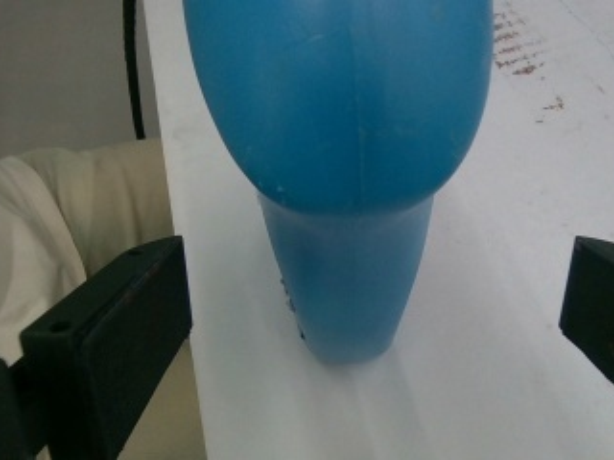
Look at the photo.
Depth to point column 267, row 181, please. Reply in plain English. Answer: In this image, the depth of point column 267, row 181 is roughly 66 mm.
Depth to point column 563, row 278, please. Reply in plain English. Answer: In this image, the depth of point column 563, row 278 is roughly 204 mm.
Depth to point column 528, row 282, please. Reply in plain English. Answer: In this image, the depth of point column 528, row 282 is roughly 205 mm.
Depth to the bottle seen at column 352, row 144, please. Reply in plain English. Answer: In this image, the depth of the bottle seen at column 352, row 144 is roughly 60 mm.
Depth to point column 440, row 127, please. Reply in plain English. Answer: In this image, the depth of point column 440, row 127 is roughly 62 mm.
